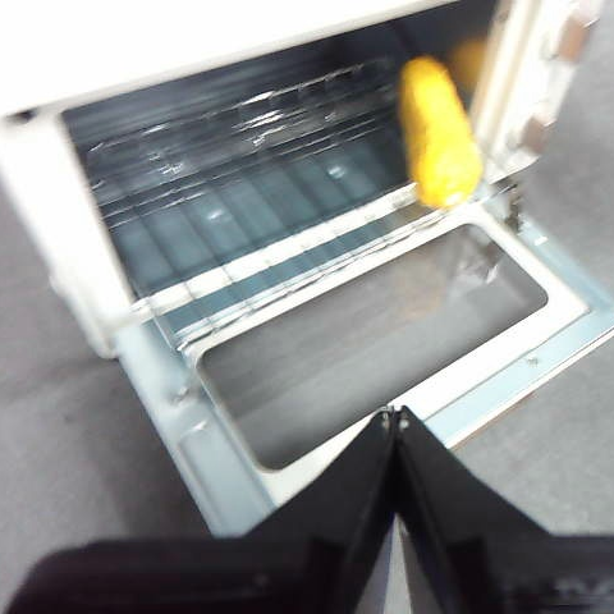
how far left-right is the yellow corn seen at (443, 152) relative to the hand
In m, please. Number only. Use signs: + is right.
+0.031

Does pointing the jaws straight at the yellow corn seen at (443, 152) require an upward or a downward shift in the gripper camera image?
up

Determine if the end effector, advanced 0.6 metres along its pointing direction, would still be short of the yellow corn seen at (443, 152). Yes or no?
no

